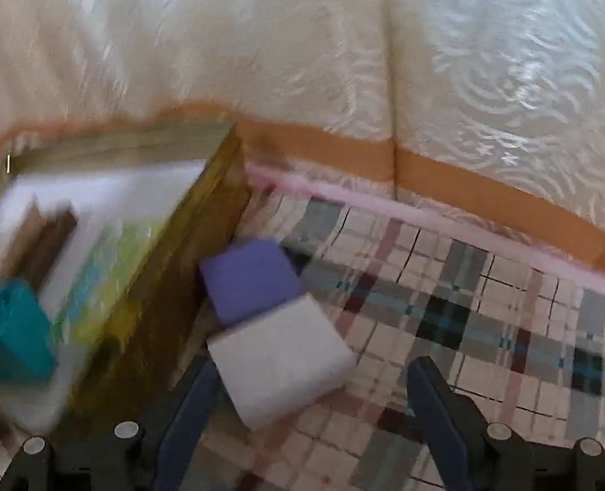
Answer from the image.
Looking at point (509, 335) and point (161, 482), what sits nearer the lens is point (161, 482).
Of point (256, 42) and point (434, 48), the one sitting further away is point (256, 42).
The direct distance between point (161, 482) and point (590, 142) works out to 21.4 centimeters.
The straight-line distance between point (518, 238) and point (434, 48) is 11.8 centimeters.
